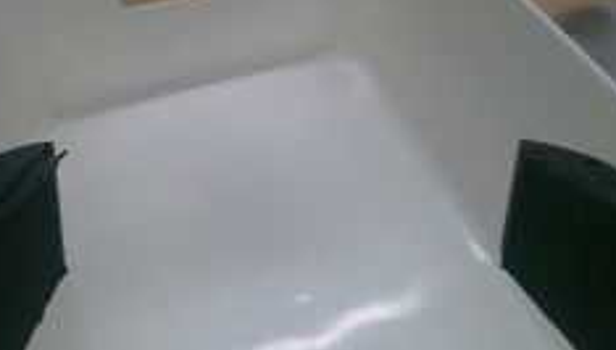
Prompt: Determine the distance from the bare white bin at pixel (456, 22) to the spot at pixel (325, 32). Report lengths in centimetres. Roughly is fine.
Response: 8 centimetres

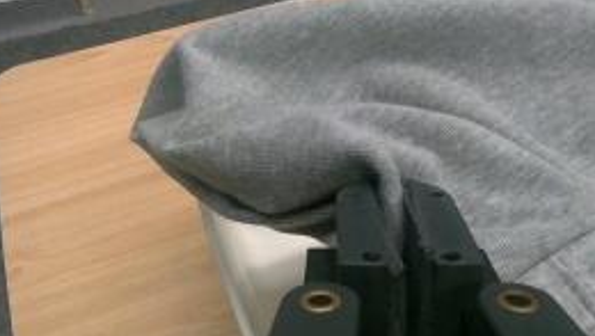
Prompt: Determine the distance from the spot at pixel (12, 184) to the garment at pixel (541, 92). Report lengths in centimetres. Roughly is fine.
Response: 29 centimetres

